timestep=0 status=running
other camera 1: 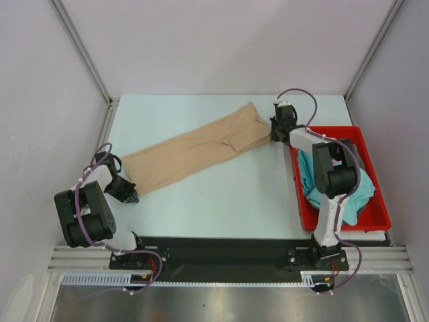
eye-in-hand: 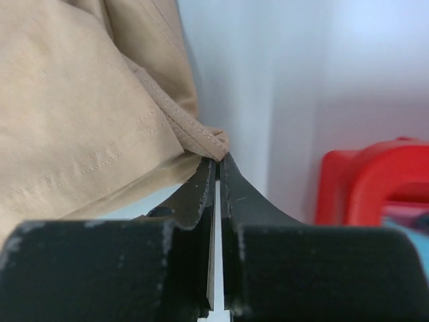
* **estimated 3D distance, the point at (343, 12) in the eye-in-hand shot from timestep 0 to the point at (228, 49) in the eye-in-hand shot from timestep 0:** 9 centimetres.
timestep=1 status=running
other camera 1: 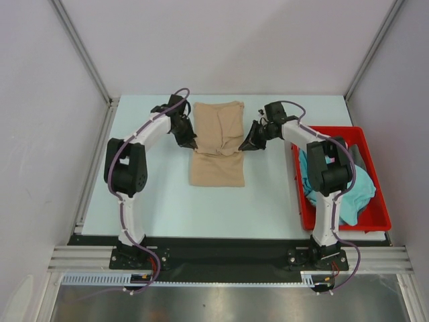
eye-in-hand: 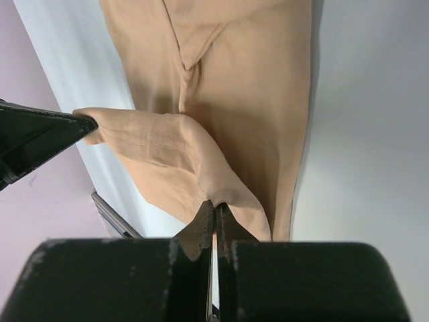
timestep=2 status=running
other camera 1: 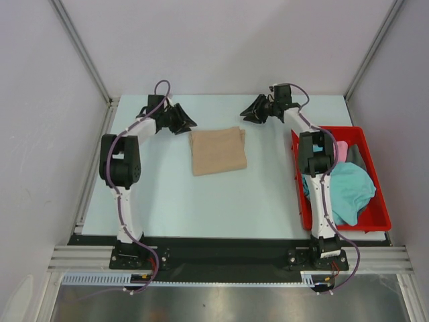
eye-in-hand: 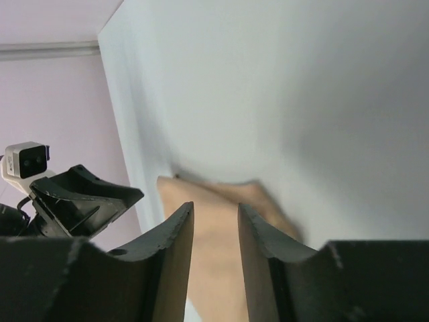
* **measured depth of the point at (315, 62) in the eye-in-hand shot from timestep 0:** 19 centimetres.
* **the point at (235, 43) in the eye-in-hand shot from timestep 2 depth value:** 21 centimetres.
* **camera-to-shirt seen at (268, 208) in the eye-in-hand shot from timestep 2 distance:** 22 centimetres.
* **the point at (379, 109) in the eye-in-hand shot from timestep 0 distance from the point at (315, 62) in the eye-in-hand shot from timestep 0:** 6 centimetres.
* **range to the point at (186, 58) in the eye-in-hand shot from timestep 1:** 19 centimetres.
